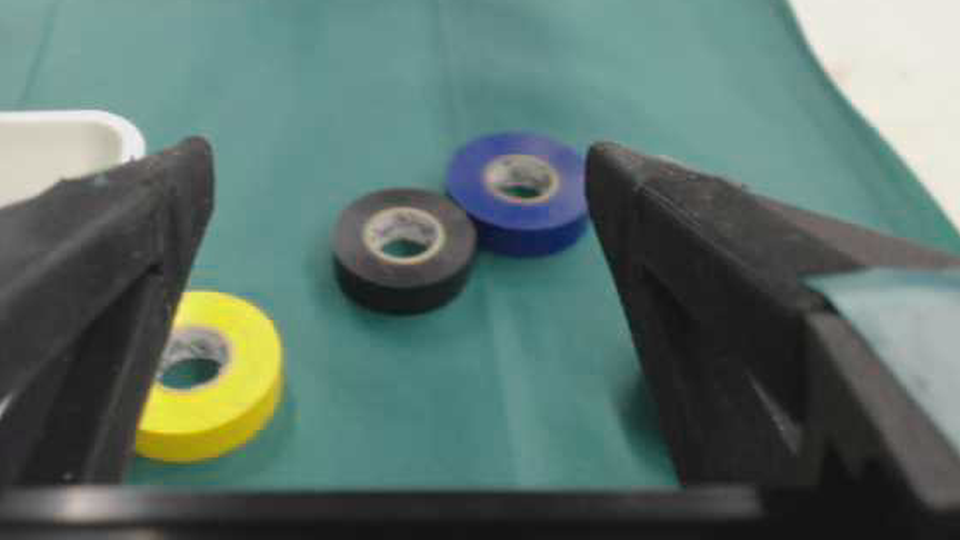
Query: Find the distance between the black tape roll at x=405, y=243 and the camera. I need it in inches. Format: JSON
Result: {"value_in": 20.9}
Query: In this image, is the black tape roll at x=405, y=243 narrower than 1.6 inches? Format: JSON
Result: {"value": false}
